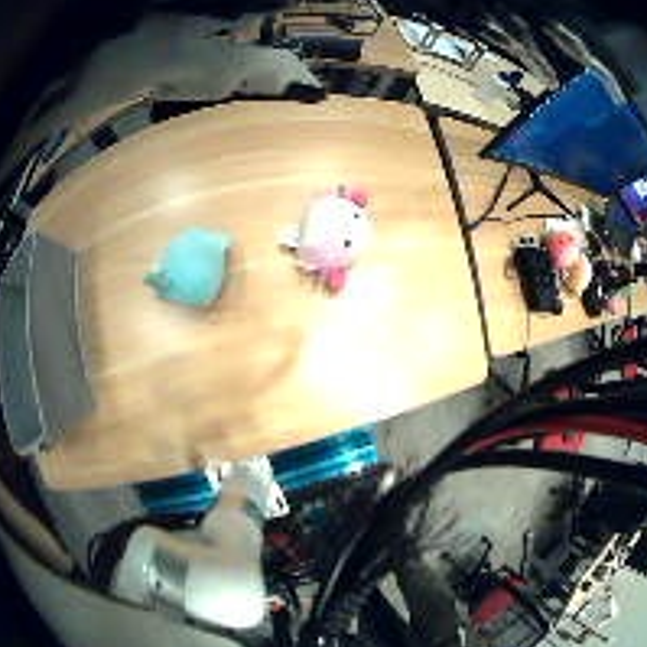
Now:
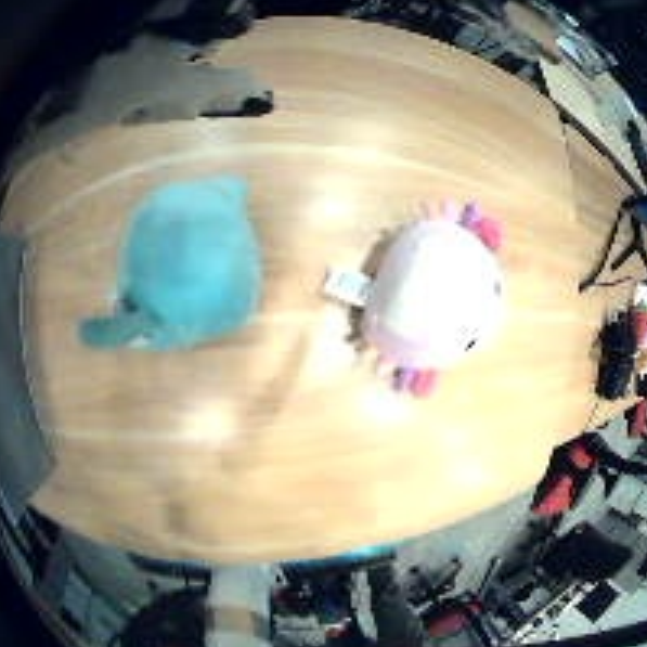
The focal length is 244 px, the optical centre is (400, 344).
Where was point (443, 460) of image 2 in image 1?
[376, 346]
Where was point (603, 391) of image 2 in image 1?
[530, 304]
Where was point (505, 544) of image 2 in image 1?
[532, 515]
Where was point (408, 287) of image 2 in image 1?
[309, 223]
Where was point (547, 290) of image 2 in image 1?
[428, 227]
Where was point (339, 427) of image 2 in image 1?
[297, 321]
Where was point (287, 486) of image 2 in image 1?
[268, 369]
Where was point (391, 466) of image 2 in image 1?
[337, 350]
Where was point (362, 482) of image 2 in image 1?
[319, 363]
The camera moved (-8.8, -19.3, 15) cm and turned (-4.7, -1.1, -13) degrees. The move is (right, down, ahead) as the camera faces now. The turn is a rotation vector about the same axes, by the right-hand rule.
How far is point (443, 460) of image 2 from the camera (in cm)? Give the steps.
Same point in image 1: (376, 346)
Lens distortion: too large to triangulate
Depth by eye ≈ 29.9 cm
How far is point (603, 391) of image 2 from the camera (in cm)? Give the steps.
Same point in image 1: (530, 304)
Lens distortion: too large to triangulate
Depth by eye ≈ 48.7 cm
